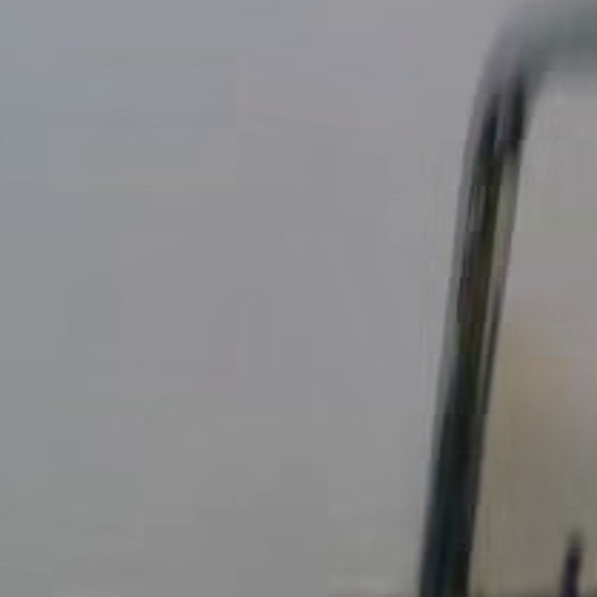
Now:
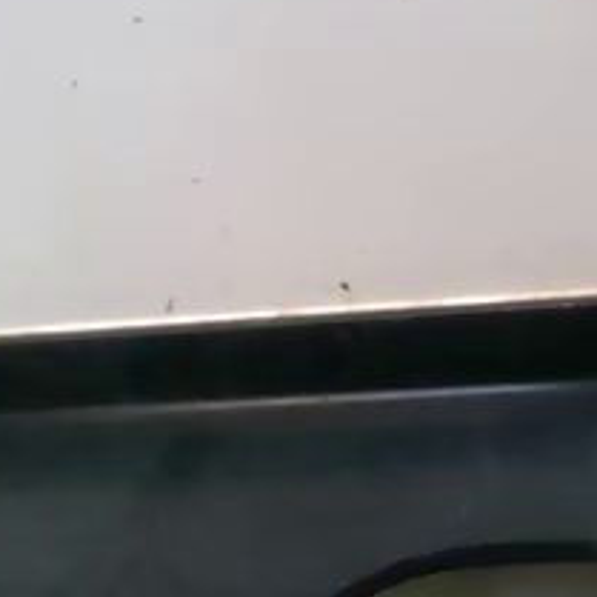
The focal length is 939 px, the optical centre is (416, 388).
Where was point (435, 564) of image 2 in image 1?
out of view
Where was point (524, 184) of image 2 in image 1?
[160, 505]
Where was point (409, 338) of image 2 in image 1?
out of view
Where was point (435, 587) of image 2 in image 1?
out of view
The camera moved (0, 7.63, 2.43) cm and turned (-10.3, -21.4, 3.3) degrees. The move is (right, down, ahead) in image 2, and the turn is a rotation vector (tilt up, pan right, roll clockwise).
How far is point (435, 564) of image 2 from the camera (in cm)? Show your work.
Match in image 1: out of view, so can't triangulate
Depth by eye ≈ 38.5 cm
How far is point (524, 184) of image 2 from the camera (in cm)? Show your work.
Match in image 1: (160, 505)
Lens distortion: small
Without the rotation = (160, 505) rotated by (10.3, 21.4, -3.3) degrees = (520, 337)
Disparity in y = 337 − 184 = 153 px
Pixels from centre = 337 − 388 = -51 px
Depth = (focal length × move down − pixels from centre × move ahead) ÷ disparity = (939 × 7.63 − (-51) × 2.43) ÷ 153 = (7164.57 − (-123.93)) ÷ 153 = 7288.5 ÷ 153 = 47.6 cm
